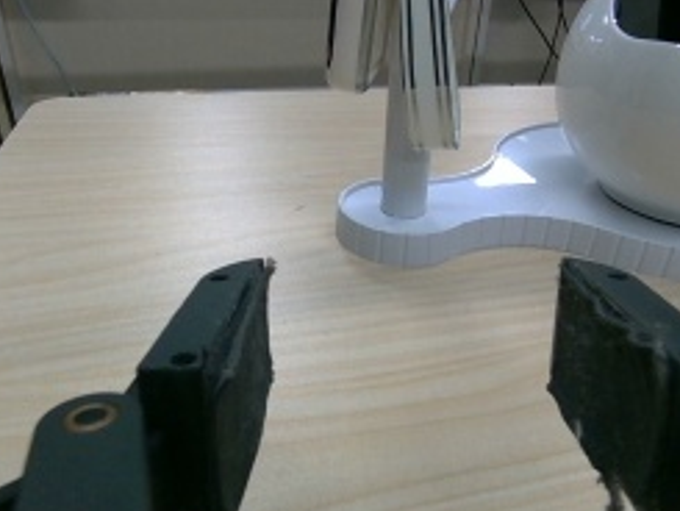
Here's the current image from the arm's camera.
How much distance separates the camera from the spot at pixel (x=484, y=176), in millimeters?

299 millimeters

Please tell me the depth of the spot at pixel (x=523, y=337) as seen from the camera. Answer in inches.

8.2 inches

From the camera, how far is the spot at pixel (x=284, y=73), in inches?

61.8 inches

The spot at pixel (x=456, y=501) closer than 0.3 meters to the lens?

yep

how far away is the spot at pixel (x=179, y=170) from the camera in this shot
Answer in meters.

0.321 meters

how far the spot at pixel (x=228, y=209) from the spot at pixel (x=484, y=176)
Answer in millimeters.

126 millimeters

